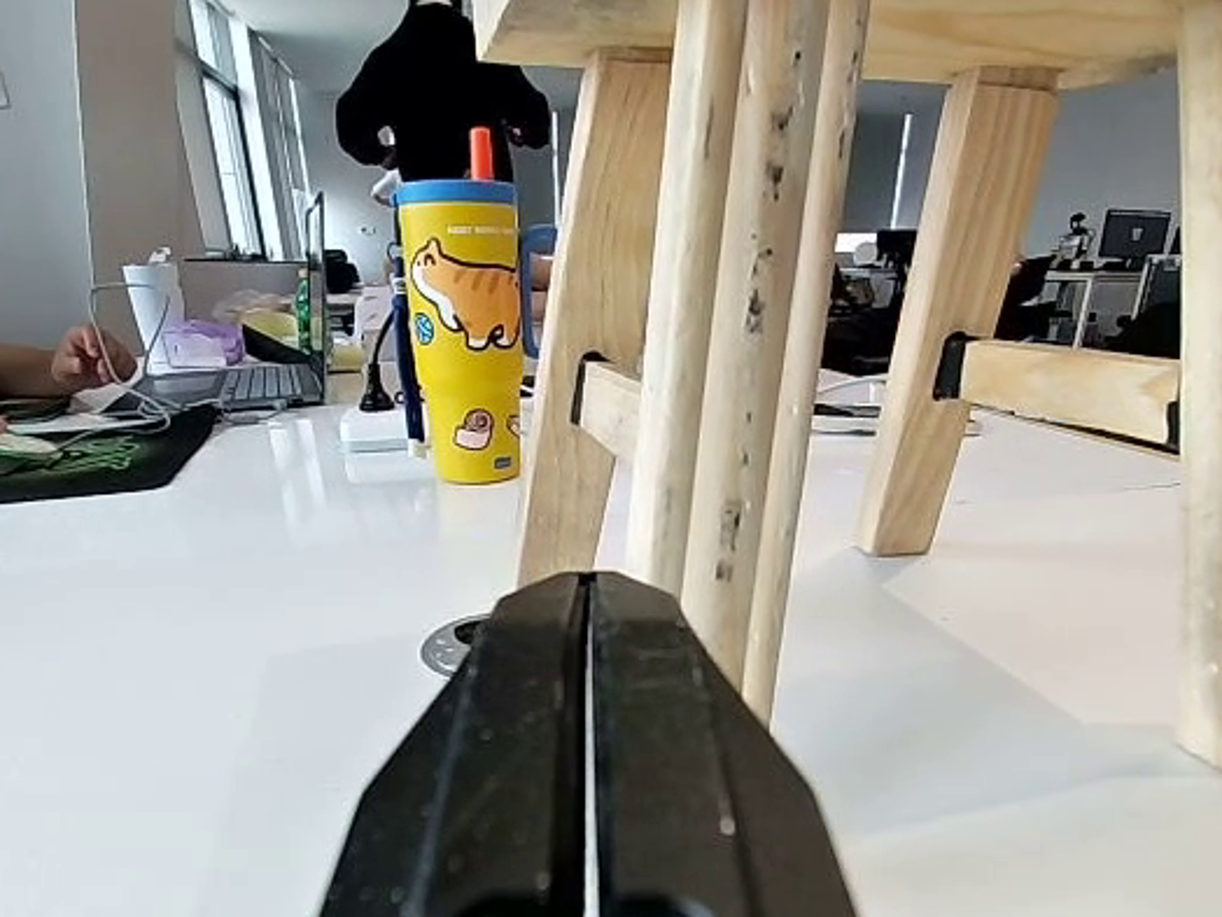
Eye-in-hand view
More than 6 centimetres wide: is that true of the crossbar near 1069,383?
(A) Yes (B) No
B

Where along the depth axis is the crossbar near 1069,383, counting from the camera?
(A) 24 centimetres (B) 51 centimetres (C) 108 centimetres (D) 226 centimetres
A

